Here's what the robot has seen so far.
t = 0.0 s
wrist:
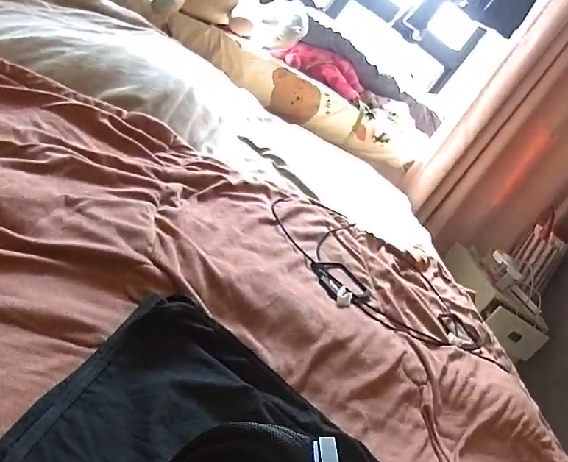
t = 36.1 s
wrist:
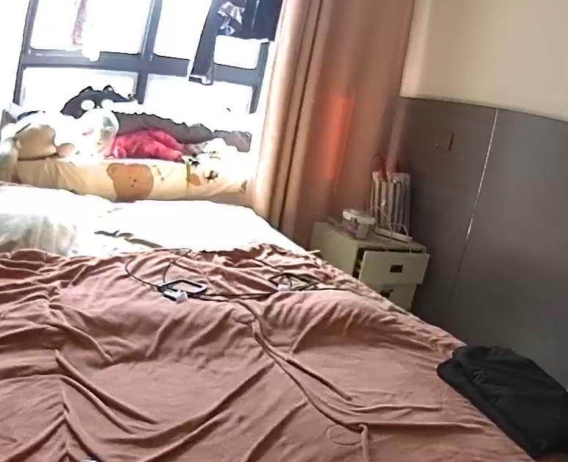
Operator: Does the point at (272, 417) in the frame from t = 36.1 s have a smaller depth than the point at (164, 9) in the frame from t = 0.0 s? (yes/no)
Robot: yes
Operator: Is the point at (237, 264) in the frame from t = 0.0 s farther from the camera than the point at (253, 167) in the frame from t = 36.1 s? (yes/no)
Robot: no
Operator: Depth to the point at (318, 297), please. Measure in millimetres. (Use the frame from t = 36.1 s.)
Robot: about 1020 millimeters
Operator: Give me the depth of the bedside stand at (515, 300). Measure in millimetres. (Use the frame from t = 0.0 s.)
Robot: about 1549 millimeters
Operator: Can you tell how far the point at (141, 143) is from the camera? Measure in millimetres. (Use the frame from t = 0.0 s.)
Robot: about 723 millimeters
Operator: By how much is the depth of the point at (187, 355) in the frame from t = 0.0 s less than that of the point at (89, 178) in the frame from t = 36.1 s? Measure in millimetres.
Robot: 1314 millimeters
